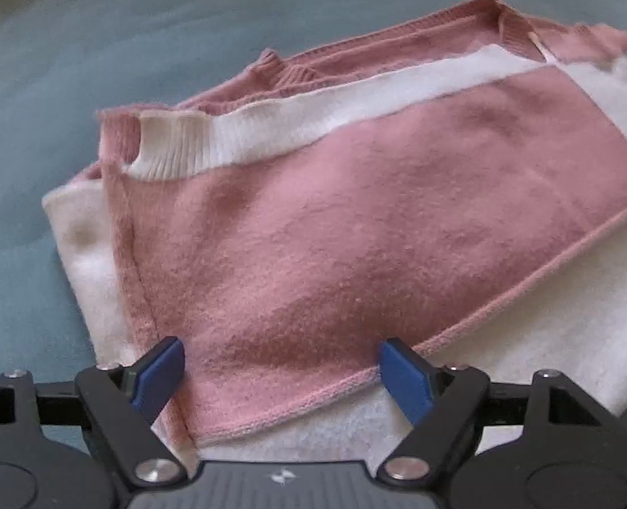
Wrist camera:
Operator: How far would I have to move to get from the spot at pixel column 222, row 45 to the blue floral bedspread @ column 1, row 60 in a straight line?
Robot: 21.3 centimetres.
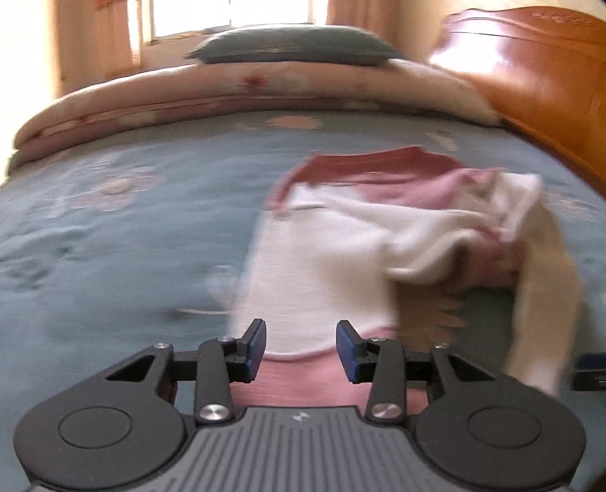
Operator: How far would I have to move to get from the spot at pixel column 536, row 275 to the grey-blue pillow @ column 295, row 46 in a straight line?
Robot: 90.9 centimetres.
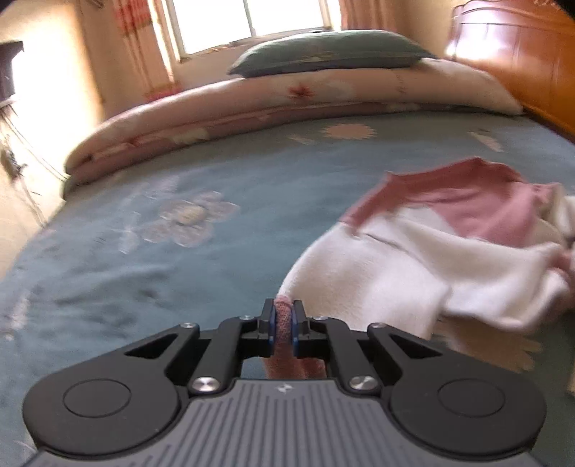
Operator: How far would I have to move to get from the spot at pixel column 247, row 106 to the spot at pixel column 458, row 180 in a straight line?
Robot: 64.4 centimetres.
